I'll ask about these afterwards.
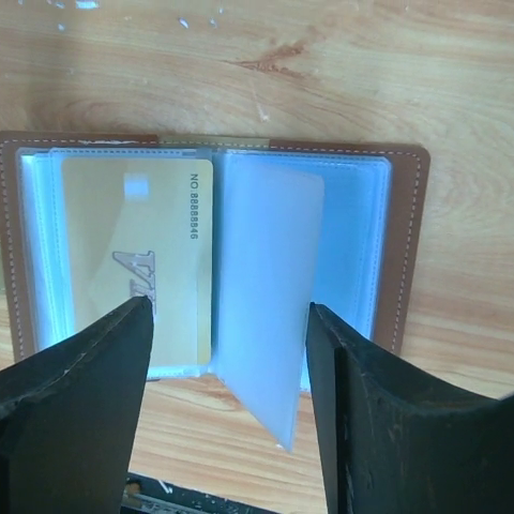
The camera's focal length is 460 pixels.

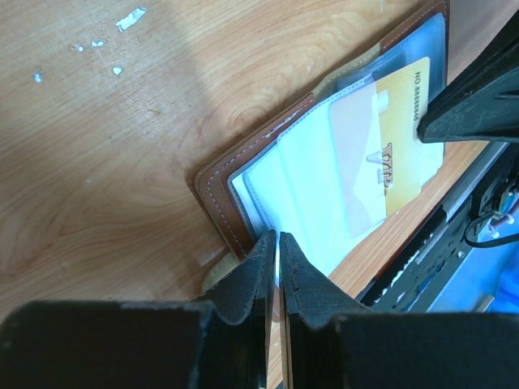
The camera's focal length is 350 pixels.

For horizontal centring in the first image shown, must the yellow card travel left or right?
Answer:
right
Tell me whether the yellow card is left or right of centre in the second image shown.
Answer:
right
